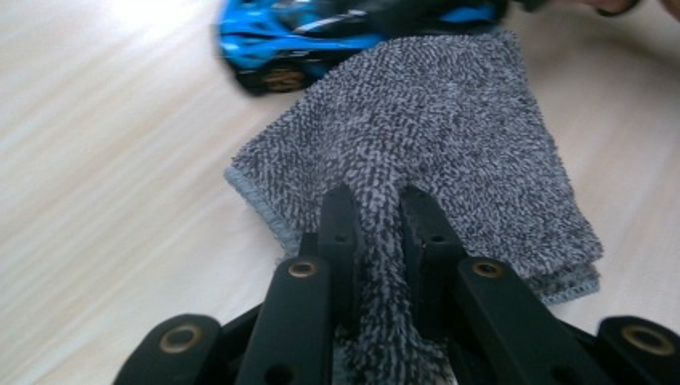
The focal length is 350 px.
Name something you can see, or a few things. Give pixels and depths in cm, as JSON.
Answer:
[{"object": "bench", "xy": [103, 161], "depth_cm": 16.9}, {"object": "grey cloth", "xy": [448, 145], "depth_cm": 9.6}]

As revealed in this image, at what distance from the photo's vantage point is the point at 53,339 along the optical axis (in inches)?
5.59

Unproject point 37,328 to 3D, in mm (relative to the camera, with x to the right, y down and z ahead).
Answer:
(-125, 56, 143)

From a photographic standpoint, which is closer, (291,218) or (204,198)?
(291,218)

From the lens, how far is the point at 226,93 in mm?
185

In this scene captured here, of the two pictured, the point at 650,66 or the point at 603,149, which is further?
the point at 650,66

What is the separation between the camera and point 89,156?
169 millimetres

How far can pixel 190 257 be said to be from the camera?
15.5 cm

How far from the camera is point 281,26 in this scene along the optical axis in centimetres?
17.2

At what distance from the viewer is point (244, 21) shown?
176mm

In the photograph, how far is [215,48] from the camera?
194 mm

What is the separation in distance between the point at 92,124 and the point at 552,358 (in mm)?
209

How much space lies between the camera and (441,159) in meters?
0.094

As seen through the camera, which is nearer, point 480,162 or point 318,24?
point 480,162

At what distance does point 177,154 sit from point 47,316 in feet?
0.284

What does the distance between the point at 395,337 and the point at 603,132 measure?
18.6cm

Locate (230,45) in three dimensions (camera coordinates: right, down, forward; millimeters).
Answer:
(-56, -74, 175)

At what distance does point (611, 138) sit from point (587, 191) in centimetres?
3.7
